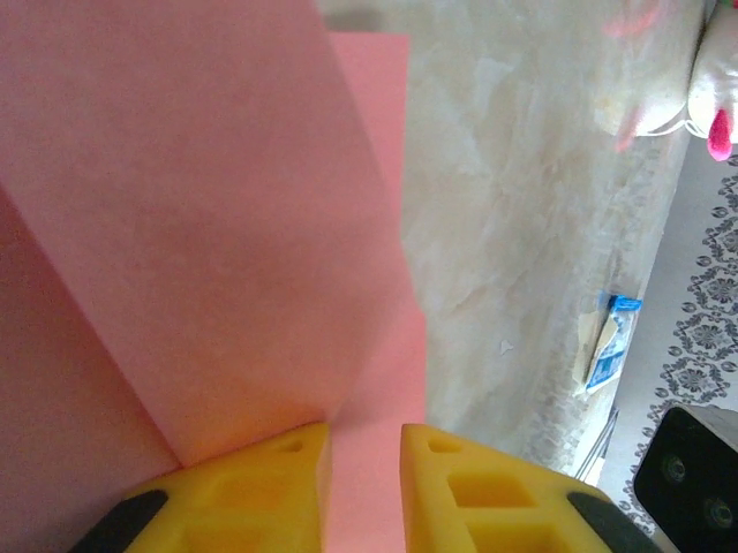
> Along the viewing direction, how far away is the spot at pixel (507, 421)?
21.2 cm
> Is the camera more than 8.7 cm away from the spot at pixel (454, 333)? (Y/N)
Y
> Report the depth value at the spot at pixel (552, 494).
6.3 cm
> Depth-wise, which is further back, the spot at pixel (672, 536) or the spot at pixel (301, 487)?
the spot at pixel (672, 536)
